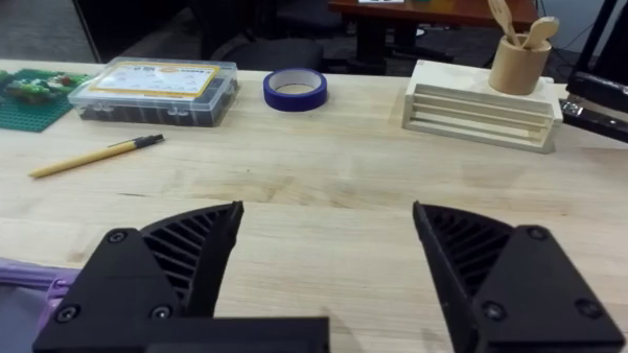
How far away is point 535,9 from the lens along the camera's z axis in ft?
3.97

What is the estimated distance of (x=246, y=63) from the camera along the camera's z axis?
1624 millimetres

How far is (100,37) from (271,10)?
124.1cm

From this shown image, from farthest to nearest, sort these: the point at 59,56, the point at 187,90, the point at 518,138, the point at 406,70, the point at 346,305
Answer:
the point at 59,56 → the point at 406,70 → the point at 187,90 → the point at 518,138 → the point at 346,305

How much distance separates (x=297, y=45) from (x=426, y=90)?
54.49 inches

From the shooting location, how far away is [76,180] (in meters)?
0.44

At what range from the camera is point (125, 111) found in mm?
521

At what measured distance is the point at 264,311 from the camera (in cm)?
31.4

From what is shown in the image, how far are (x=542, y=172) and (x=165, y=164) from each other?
44.8cm

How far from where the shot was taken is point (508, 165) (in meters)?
0.45

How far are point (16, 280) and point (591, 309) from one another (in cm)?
29.2

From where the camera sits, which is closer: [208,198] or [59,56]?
[208,198]

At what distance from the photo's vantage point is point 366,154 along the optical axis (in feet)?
1.56

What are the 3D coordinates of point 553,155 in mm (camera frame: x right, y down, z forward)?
(299, -27, 470)

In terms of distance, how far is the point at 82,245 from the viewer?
14.55 inches

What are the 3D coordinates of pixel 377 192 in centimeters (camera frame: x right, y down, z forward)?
(7.0, 1.8, 42.1)

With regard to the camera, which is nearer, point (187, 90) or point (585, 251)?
point (585, 251)
